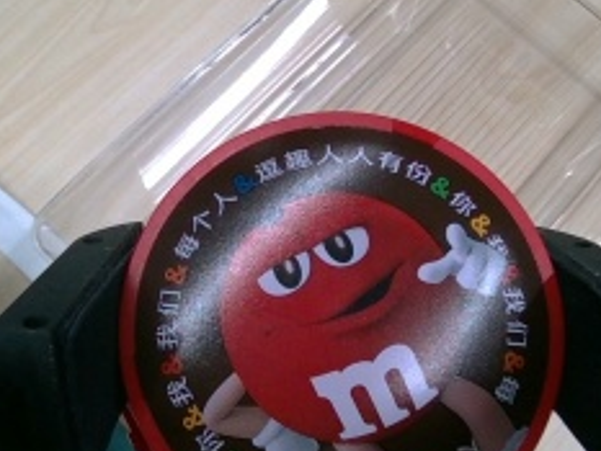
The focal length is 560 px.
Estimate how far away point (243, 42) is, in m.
0.30
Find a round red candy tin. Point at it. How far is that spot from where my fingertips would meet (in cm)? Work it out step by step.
Where the fingertips would meet: pixel (344, 273), depth ≈ 11.2 cm
Round red candy tin: pixel (341, 333), depth ≈ 8.4 cm
Ahead = object depth − fingertip depth = 8.4 − 11.2 = -2.8 cm
Right of the fingertips ≈ -0.3 cm
Down from the fingertips ≈ 0.9 cm
Straight-line distance = √(ahead² + right² + down²) = √((-2.8)² + (-0.3)² + 0.9²) = 3.0 cm
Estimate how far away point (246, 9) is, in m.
0.30
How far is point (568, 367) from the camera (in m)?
0.09
